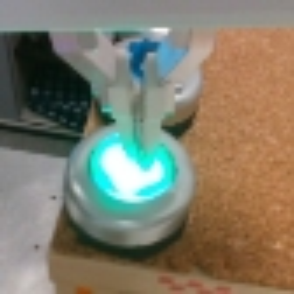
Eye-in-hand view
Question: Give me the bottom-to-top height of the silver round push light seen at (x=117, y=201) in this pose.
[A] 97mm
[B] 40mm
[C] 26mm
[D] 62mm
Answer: [B] 40mm

